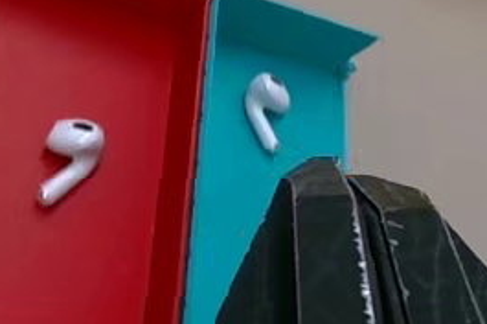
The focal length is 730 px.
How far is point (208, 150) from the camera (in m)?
0.268
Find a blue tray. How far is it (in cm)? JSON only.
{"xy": [256, 34], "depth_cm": 28.9}
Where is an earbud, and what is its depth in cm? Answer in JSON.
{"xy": [76, 138], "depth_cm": 23.6}
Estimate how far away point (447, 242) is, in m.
0.072
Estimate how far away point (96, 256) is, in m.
0.233
